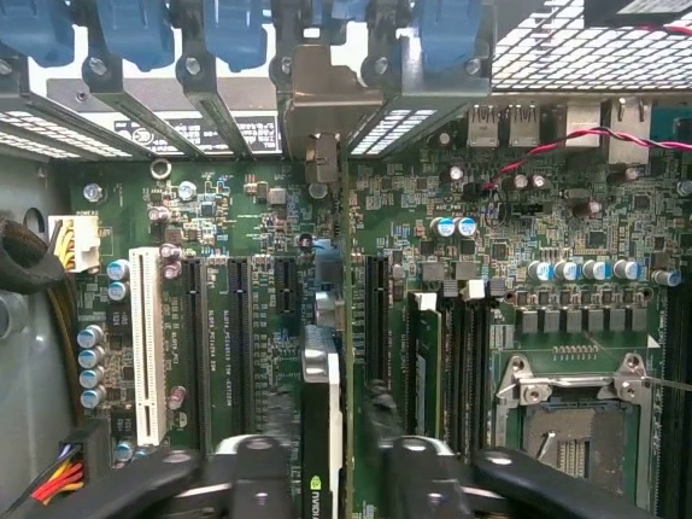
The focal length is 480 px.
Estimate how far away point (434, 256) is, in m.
0.217
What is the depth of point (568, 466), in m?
0.226
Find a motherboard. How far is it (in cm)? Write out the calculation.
Position in the image: (256, 297)
Endpoints: (79, 345), (667, 315)
Apparent size = sqrt((667 - 79)^2 + (345 - 315)^2) = 589 px
Actual size ≈ 27.2 cm
Distance from the camera = focal length * actual size / apparent size = 480 * 27.2 / 589 = 22.2 cm
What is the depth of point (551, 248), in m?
0.218
